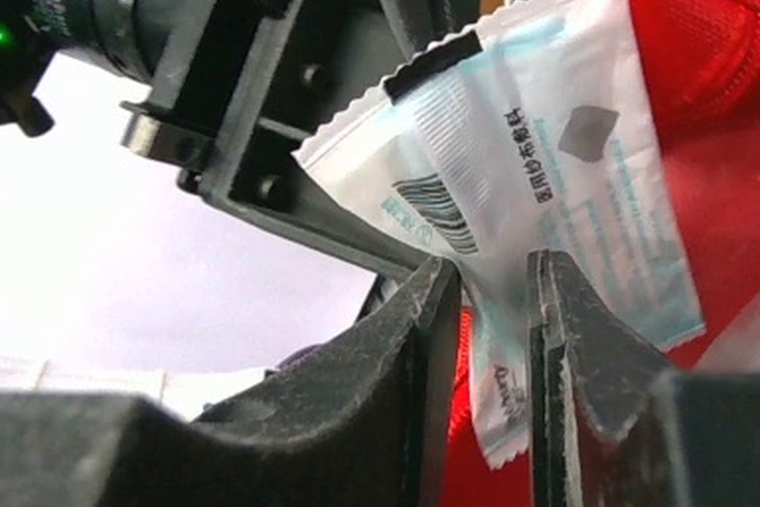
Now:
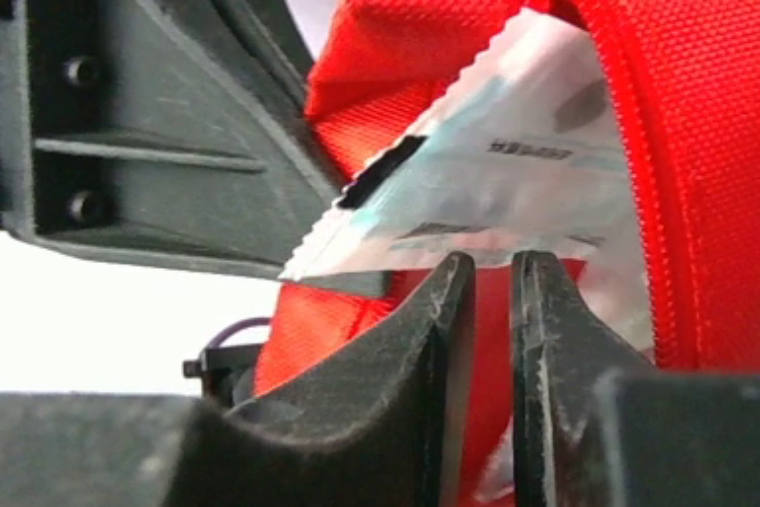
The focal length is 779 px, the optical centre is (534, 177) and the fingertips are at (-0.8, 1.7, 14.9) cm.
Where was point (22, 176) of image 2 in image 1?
[238, 144]
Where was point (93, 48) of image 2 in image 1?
[328, 61]
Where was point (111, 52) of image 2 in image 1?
[340, 69]
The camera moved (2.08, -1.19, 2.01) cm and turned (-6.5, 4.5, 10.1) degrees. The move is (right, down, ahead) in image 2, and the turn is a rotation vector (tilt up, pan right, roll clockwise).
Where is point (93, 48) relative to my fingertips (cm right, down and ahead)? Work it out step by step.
In image 1: (328, 61)
Lens distortion: small
Without the rotation = (328, 61) rotated by (6.5, -4.5, -10.1) degrees = (230, 11)
Shift in x = 230 - 93 = 137 px
Pixels from centre = 230 - 534 = -304 px
Depth = (focal length × move right - pixels from centre × move ahead) / shift = (779 × 2.08 - (-304) × 2.01) / 137 = (1620.32 - (-611.04)) / 137 = 2231.36 / 137 = 16.3 cm
Right of the camera = (x - centre x) × depth / focal length = (93 - 534) × 16.3 / 779 = -9.2 cm
Down from the camera = (y - centre y) × depth / focal length = (48 - 177) × 16.3 / 779 = -2.7 cm
From the fingertips = (right, down, depth) - fingertips = (-9.2, -2.7, 16.3) - (-0.8, 1.7, 14.9) = (-8.4, -4.4, 1.4) cm
If I closed now, would that point be between the fingertips? no
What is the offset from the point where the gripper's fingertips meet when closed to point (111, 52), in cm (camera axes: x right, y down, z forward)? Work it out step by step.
In image 1: (340, 69)
Lens distortion: small
Without the rotation = (340, 69) rotated by (6.5, -4.5, -10.1) degrees = (244, 17)
Shift in x = 244 - 111 = 133 px
Pixels from centre = 244 - 534 = -290 px
Depth = (focal length × move right - pixels from centre × move ahead) / shift = (779 × 2.08 - (-290) × 2.01) / 133 = (1620.32 - (-582.9)) / 133 = 2203.22 / 133 = 16.6 cm
Right of the camera ≈ -9.2 cm
Down from the camera ≈ -2.7 cm
From the fingertips = (right, down, depth) - fingertips = (-9.2, -2.7, 16.6) - (-0.8, 1.7, 14.9) = (-8.4, -4.4, 1.7) cm
If I closed now, would that point be between the fingertips? no
